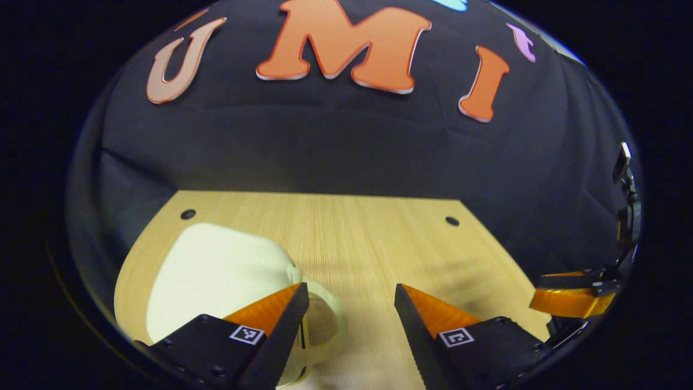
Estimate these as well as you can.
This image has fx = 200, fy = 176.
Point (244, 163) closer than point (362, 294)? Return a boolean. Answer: False
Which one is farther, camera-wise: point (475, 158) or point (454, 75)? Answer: Point (475, 158).
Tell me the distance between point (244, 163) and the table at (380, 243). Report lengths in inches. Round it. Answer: 17 in.
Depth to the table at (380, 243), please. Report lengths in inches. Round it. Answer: 19 in.
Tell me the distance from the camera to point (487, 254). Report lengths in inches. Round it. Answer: 18 in.
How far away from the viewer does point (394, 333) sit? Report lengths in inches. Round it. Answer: 10 in.
